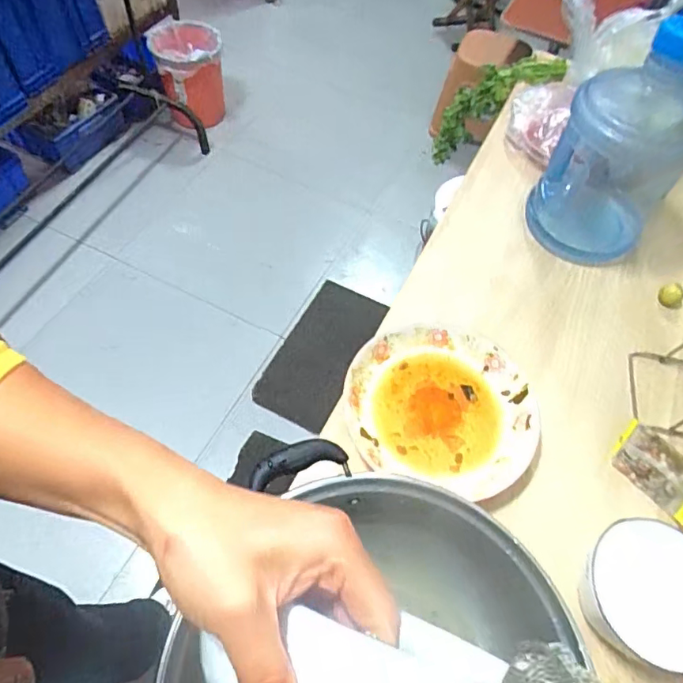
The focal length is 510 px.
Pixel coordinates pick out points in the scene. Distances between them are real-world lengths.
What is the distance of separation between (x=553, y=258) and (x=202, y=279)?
1129 mm

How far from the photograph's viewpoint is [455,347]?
58.5cm

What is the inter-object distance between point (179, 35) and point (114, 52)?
0.236 metres

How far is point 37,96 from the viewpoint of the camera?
1.536 meters

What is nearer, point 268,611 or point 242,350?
point 268,611

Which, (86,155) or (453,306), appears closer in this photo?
(453,306)

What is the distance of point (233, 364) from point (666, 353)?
1.077 meters

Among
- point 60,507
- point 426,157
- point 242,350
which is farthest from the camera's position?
point 426,157

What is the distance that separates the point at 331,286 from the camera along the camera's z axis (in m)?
1.554

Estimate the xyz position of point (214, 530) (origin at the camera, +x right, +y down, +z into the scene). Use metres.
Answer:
(-0.049, 0.073, 0.198)

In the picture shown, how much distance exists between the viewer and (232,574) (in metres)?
0.188

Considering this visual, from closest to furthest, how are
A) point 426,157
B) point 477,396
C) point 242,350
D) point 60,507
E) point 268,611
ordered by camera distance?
point 268,611 → point 60,507 → point 477,396 → point 242,350 → point 426,157

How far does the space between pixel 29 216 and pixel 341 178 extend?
1024 mm

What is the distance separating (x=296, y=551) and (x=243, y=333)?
1.305m

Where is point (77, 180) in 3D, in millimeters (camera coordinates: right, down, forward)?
(-878, -534, 1692)

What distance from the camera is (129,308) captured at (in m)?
1.549

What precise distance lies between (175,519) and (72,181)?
5.863ft

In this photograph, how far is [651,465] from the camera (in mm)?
533

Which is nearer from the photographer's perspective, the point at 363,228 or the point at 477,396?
the point at 477,396

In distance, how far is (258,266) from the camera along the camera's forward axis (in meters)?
1.572

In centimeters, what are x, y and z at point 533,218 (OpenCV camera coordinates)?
(27.1, -17.4, 72.0)

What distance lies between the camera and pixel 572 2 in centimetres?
73.1

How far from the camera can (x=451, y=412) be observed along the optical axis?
0.554 m
